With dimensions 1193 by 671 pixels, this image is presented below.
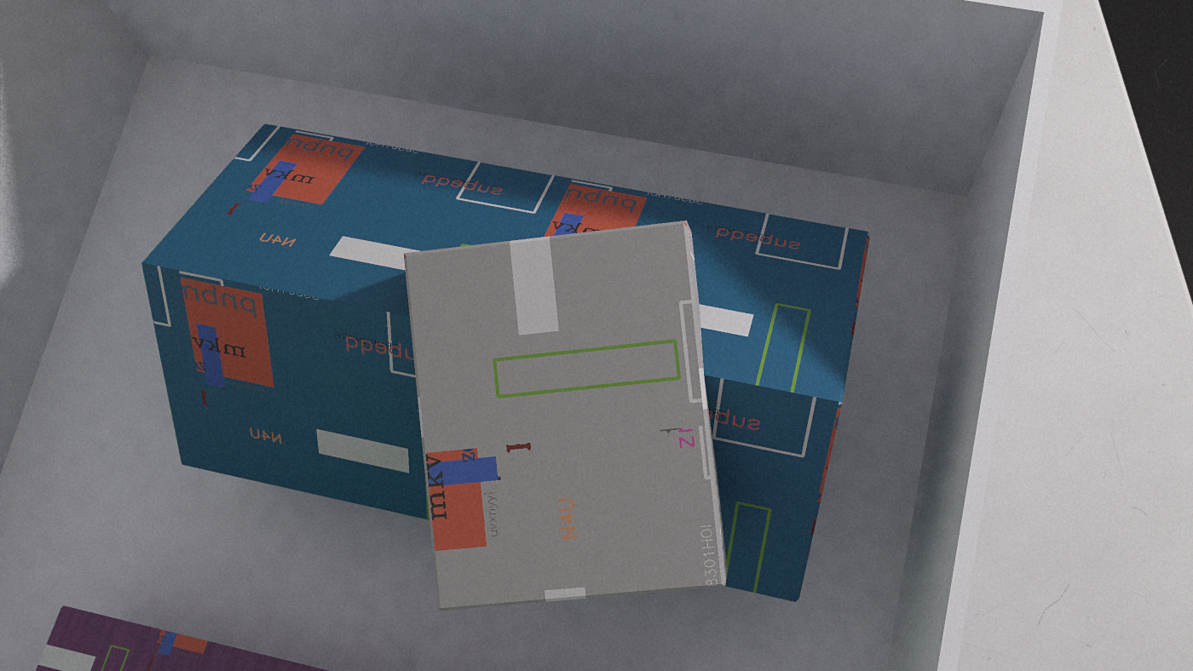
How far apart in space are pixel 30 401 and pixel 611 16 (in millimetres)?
235

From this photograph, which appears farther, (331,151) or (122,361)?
(122,361)

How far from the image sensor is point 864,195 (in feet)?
1.478

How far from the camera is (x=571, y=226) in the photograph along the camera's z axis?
0.378 meters

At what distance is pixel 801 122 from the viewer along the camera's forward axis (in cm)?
42.3

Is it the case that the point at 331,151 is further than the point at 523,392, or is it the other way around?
the point at 331,151

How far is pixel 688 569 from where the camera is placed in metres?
0.323

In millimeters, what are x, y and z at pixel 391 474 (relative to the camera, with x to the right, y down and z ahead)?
(-57, 39, 382)

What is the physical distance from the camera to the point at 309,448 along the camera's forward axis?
0.383m

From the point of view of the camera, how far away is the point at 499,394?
12.95 inches

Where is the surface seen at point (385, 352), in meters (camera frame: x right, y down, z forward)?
(-0.055, 0.004, 0.353)

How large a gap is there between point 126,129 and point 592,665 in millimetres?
250

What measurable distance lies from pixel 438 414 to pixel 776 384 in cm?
8.2

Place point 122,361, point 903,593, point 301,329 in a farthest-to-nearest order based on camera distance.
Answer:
1. point 122,361
2. point 903,593
3. point 301,329

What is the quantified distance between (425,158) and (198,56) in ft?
0.431

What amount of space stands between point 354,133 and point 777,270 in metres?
0.180

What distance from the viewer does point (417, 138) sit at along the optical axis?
0.473 m

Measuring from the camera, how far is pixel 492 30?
1.353ft

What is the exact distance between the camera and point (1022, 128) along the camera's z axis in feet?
1.089

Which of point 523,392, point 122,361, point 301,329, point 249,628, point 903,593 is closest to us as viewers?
point 523,392

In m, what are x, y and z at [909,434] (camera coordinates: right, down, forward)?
(0.098, 0.031, 0.426)

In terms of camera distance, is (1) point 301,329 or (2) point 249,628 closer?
(1) point 301,329
